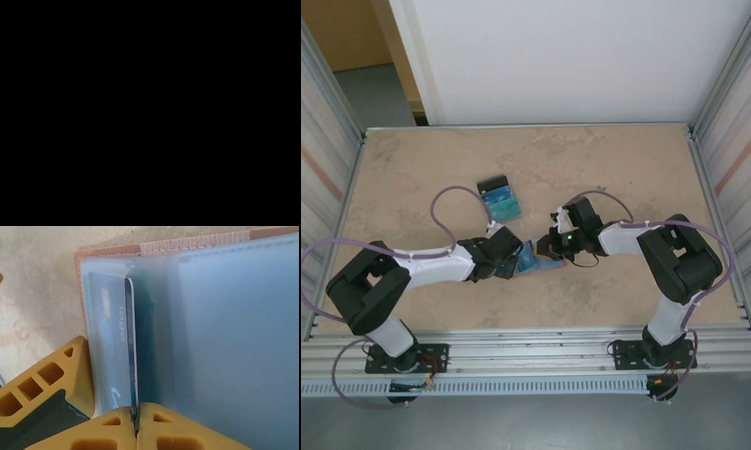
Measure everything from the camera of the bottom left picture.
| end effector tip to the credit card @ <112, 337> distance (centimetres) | 4.2 |
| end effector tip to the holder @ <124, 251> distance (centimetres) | 6.5 |
